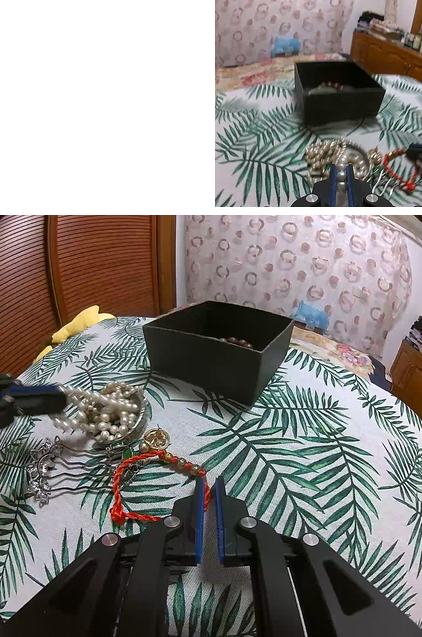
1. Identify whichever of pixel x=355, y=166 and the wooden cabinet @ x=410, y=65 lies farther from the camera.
The wooden cabinet @ x=410, y=65.
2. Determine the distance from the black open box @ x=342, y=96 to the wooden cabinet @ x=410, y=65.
Roughly 1.39 m.
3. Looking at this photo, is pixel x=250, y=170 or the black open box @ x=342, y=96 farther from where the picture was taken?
The black open box @ x=342, y=96.
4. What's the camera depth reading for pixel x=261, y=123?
Roughly 0.23 m.
